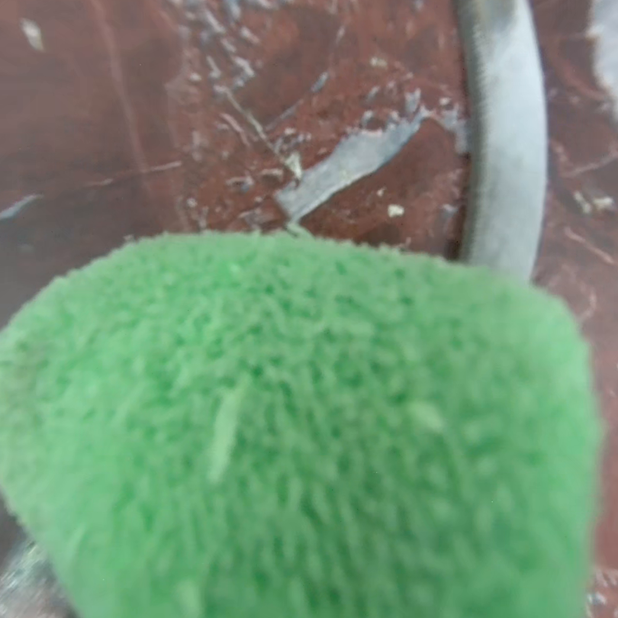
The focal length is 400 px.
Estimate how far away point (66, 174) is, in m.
0.096
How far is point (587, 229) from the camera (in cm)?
8.9
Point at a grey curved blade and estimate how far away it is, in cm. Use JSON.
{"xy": [508, 146], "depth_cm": 8.3}
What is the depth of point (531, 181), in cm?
8.5
